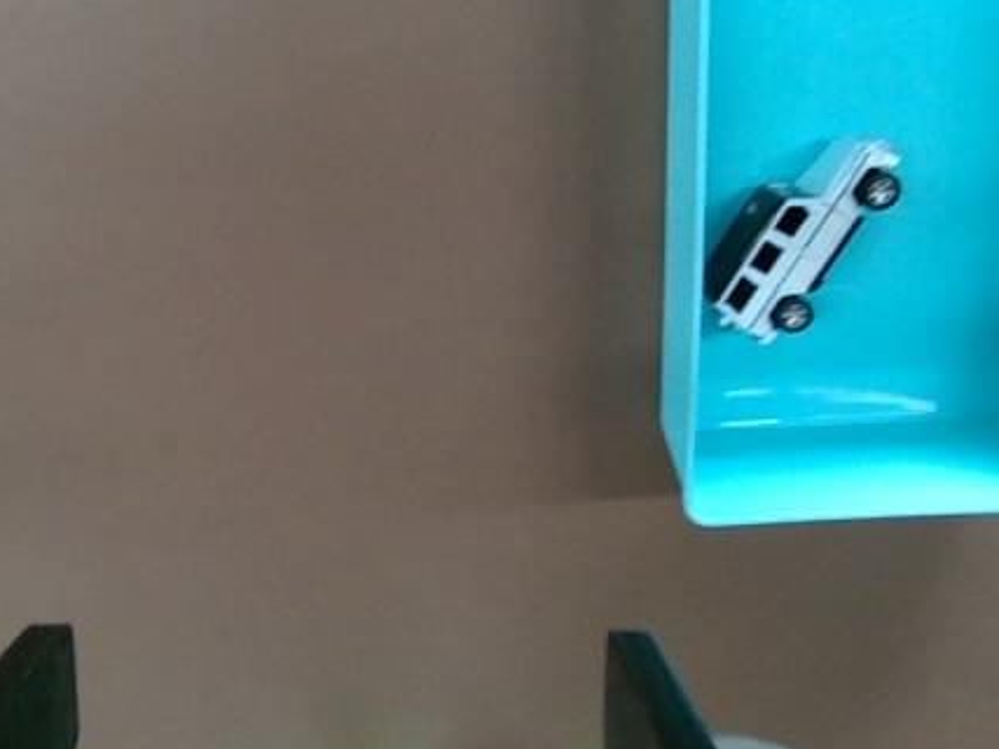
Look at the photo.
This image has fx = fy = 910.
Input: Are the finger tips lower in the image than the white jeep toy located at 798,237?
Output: Yes.
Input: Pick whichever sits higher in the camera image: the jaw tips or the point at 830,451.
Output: The point at 830,451.
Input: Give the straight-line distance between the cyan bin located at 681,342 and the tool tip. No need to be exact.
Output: 39 centimeters.
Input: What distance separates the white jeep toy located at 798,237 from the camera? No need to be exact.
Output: 51 centimeters.
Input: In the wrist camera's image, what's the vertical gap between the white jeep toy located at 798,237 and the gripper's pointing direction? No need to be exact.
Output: Up 7 centimeters.
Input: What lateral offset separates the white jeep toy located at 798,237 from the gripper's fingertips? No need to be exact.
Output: Right 23 centimeters.
